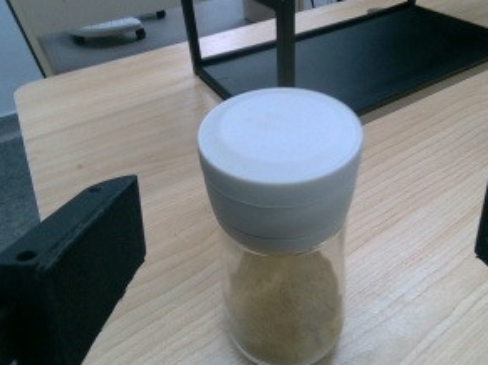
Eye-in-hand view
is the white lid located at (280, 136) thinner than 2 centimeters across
Nope
